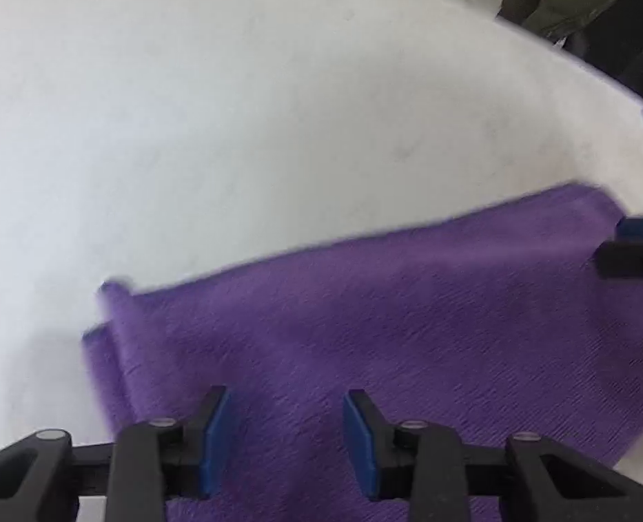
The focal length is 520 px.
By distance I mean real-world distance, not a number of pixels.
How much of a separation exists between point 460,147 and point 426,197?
5.8cm

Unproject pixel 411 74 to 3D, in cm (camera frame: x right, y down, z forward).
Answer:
(6.3, -12.7, 33.2)

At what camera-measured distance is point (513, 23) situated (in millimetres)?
1042

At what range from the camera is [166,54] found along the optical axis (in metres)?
0.270

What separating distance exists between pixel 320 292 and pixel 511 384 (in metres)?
0.096

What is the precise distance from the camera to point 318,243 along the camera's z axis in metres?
0.232

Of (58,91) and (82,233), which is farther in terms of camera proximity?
(58,91)

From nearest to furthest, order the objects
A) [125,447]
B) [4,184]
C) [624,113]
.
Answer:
[125,447]
[4,184]
[624,113]

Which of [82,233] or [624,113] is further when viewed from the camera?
[624,113]

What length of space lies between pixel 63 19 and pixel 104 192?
0.475 ft

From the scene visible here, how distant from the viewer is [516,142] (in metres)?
0.332

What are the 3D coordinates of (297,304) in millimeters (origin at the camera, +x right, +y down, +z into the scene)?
(-9, 16, 189)

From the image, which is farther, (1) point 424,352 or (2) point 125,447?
(1) point 424,352

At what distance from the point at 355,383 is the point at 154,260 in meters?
0.094

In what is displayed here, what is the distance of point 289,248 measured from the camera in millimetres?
226

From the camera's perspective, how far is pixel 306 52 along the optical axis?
0.308 meters

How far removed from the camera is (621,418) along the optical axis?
227 millimetres

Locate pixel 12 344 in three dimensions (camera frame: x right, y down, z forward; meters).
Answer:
(-0.115, 0.030, 0.165)

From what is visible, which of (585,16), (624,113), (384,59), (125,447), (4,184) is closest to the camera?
(125,447)

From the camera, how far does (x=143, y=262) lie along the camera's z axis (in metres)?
0.200

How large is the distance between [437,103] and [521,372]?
0.614 ft

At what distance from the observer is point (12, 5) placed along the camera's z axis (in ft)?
0.850

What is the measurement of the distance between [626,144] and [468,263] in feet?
0.976
